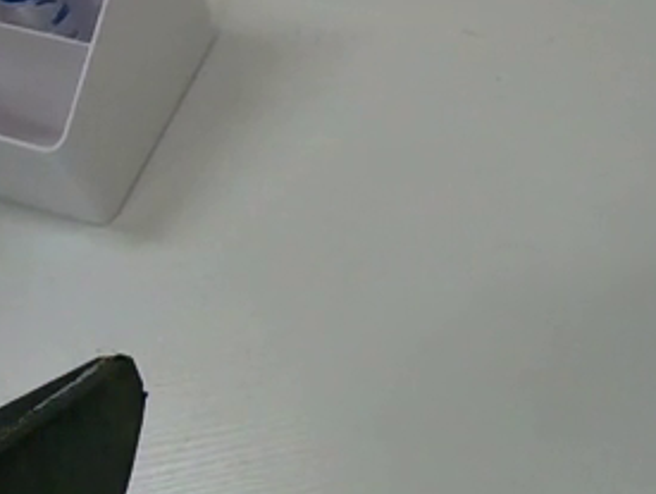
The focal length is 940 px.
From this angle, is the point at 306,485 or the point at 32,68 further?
the point at 32,68

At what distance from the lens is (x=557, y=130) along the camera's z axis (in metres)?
0.486

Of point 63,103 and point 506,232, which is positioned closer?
point 506,232

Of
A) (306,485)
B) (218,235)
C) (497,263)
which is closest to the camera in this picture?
(306,485)

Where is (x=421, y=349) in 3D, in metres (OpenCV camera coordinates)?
(0.044, 0.048, 0.437)

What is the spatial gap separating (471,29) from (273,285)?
188 millimetres

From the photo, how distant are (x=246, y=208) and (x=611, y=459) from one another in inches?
8.58

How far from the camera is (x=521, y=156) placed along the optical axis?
48.2 cm

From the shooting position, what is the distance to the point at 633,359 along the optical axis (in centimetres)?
42.0

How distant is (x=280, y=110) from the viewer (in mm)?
517

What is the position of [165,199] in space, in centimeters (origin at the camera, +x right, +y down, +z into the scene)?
(-8.3, -2.5, 49.8)

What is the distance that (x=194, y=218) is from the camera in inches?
19.32

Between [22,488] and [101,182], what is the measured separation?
374 mm

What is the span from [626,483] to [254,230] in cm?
21.7

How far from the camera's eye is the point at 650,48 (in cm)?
50.4

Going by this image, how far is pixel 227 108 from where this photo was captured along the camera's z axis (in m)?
0.523

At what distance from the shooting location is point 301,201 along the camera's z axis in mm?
487

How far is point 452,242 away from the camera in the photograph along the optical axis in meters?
0.463

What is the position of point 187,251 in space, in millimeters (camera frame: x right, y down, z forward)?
(-70, 2, 481)

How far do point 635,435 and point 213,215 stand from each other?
233 millimetres

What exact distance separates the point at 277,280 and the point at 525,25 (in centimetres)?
20.5

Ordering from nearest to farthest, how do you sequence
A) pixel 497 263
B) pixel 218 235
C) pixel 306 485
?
pixel 306 485 < pixel 497 263 < pixel 218 235
